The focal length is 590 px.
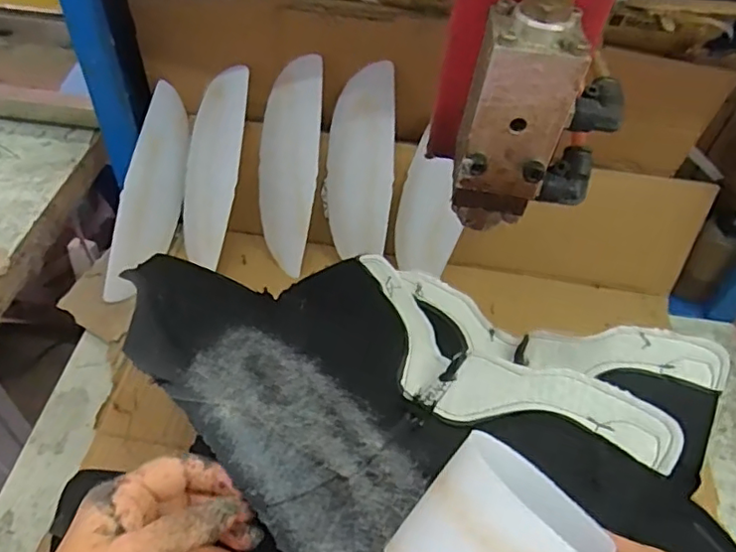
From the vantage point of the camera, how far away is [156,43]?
546 millimetres

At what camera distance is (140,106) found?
1.829 ft

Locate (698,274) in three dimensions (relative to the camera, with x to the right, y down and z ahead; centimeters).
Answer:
(34.5, -0.2, 63.6)

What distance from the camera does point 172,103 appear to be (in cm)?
57.8

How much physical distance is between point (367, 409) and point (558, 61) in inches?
8.87

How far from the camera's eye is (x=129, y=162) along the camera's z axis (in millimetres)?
566

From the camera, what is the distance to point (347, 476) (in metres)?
0.331

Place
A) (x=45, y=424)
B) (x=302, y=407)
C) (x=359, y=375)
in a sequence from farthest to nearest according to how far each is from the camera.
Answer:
(x=45, y=424), (x=359, y=375), (x=302, y=407)

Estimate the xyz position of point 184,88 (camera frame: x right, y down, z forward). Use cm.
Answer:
(-18.5, -18.8, 58.1)

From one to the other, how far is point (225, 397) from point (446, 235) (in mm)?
325

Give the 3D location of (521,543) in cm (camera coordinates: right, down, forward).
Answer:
(6.2, 10.8, 24.0)

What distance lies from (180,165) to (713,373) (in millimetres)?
507

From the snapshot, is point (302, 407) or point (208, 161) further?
point (208, 161)

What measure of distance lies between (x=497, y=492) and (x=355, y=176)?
0.403 metres

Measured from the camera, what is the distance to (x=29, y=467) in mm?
481

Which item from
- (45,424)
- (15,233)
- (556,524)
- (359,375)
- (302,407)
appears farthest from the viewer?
(15,233)

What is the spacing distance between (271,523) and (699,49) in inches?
19.20

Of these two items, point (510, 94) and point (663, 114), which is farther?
point (663, 114)

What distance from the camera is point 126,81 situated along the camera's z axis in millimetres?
533

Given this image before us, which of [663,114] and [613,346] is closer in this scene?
[613,346]

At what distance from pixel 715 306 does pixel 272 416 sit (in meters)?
0.518

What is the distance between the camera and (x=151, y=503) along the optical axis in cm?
28.7

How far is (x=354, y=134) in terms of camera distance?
58.3 centimetres
